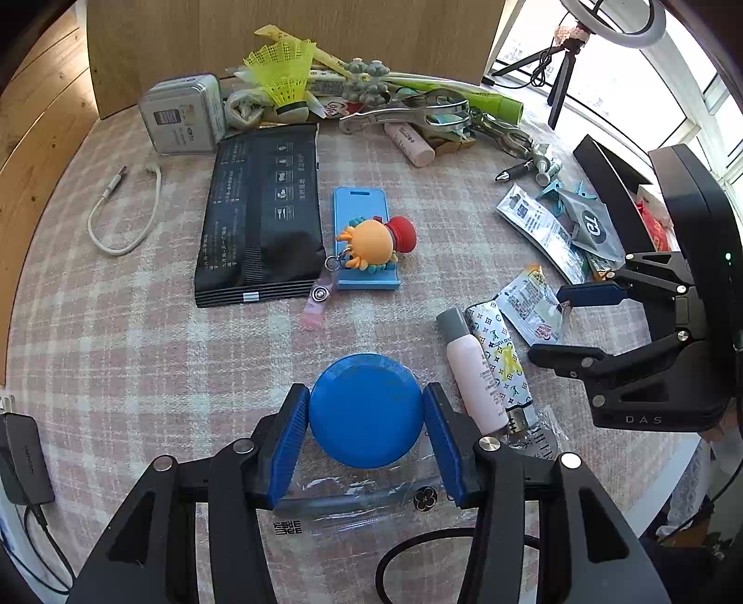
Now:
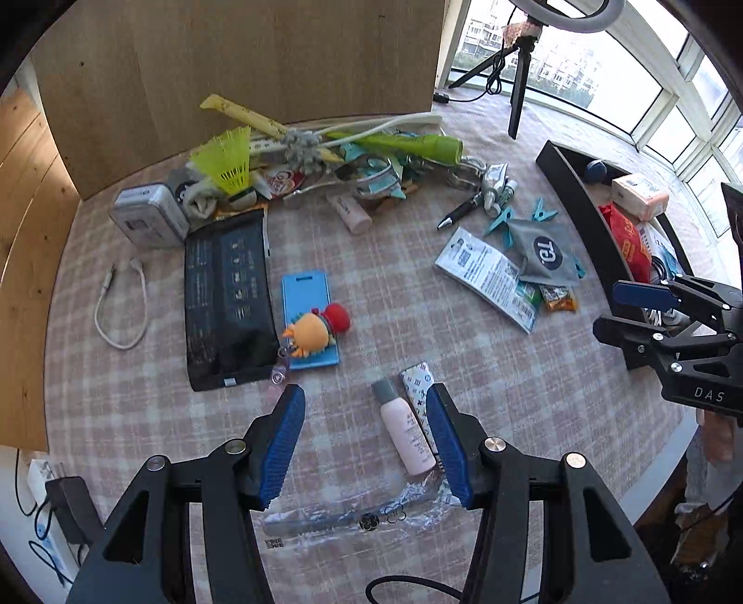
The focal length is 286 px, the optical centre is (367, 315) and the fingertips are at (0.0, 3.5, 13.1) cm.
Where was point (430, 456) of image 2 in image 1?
[504, 410]
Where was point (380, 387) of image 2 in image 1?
[448, 320]
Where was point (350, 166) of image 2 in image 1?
[418, 98]
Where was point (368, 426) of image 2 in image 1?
[428, 371]
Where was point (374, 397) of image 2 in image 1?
[438, 335]
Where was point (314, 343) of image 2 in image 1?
[376, 254]
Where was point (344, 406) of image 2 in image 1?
[401, 342]
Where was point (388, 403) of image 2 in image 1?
[457, 341]
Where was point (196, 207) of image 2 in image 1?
[238, 113]
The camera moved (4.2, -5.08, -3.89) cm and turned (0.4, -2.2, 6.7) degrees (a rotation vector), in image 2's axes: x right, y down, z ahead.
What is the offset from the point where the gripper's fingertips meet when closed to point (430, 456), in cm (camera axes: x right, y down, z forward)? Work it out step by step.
In image 1: (504, 410)
Lens distortion: too large to triangulate
Depth by eye: about 16.9 cm
Right of the camera: about 4.2 cm
Down from the camera: about 9.3 cm
Offset = (right, down, depth) - fingertips = (4.2, 9.3, 16.9) - (0.0, 3.5, 13.1) = (4.2, 5.8, 3.8) cm
Is that point where the fingertips would close? no
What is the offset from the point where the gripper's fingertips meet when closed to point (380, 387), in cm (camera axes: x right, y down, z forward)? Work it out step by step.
In image 1: (448, 320)
Lens distortion: small
Corrected for the turn = (448, 320) rotated by (-0.4, 2.2, -6.7) degrees = (460, 312)
Disparity in x = 460 - 380 = 80 px
Pixels from centre = 460 - 367 = 93 px
Depth = (focal length * move right - pixels from centre * move ahead) / disparity = (286 * 4.2 - 93 * (-3.89)) / 80 = (1201.2 - (-361.77)) / 80 = 1562.97 / 80 = 19.5 cm
Right of the camera = (x - centre x) * depth / focal length = (380 - 367) * 19.5 / 286 = 0.9 cm
Down from the camera = (y - centre y) * depth / focal length = (387 - 315) * 19.5 / 286 = 4.9 cm
Offset = (right, down, depth) - fingertips = (0.9, 4.9, 19.5) - (0.0, 3.5, 13.1) = (0.9, 1.4, 6.4) cm
Is that point where the fingertips would close? no
